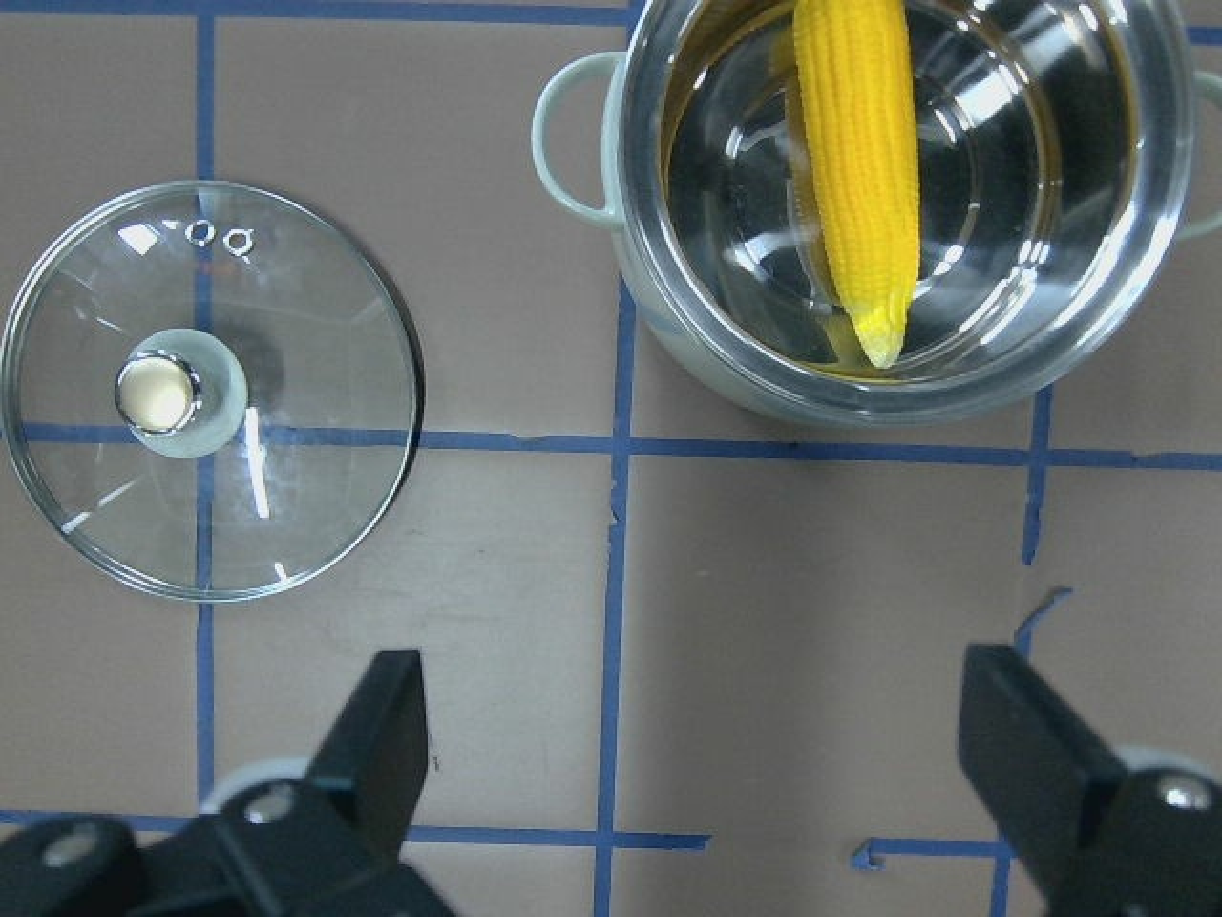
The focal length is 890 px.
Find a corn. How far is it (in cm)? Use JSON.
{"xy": [850, 42], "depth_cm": 39.2}
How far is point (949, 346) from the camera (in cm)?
42.6
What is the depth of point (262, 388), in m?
0.51
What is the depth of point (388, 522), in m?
0.51
